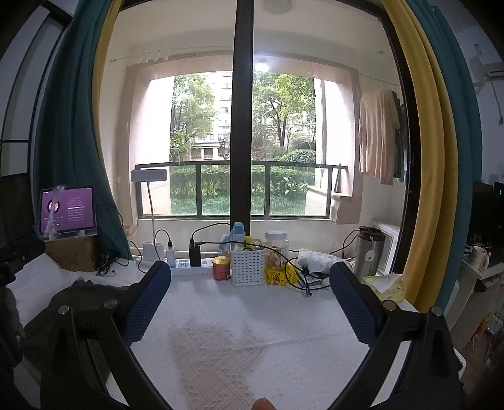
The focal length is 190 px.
Question: If the garment @ (x=378, y=123) and the white basket @ (x=247, y=264) were each packed in a box cut exactly to size, which box would the white basket @ (x=247, y=264) go into, the smaller box or the bigger box?
Answer: the smaller box

Question: Which way should the camera turn, left or right, for the garment @ (x=378, y=123) to leave the frame before whatever is at the centre of the current view does?
Answer: left

Question: If an opening were sized for the white basket @ (x=247, y=264) but the garment @ (x=378, y=123) needed to pass through, would it be too narrow or too wide?
Answer: too narrow

